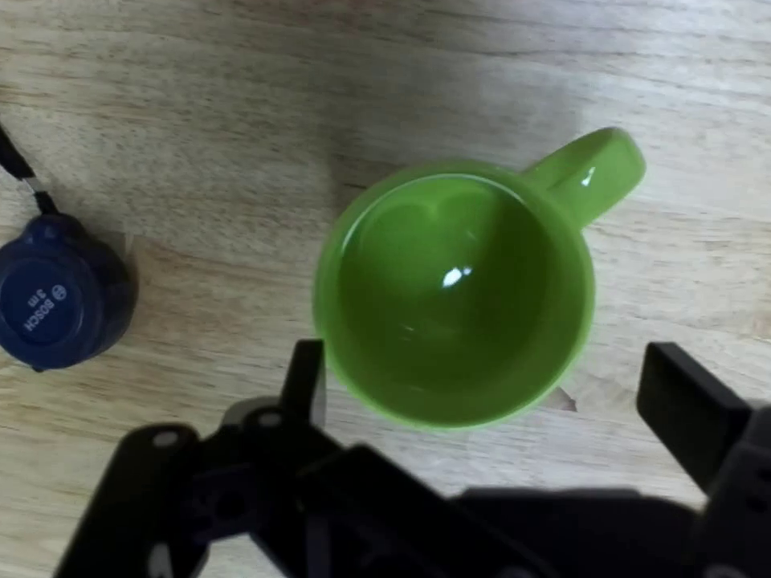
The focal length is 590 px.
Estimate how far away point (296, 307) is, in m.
0.283
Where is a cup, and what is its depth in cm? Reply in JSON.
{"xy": [453, 297], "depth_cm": 25.1}
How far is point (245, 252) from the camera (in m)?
0.278
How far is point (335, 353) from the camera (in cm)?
18.2
